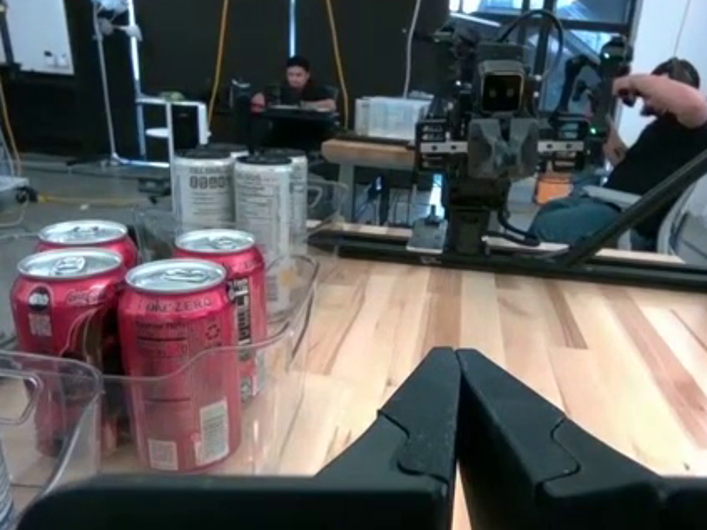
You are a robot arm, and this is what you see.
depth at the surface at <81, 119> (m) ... 3.64
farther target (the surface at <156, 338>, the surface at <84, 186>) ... surface at <84, 186>
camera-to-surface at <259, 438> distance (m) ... 0.34
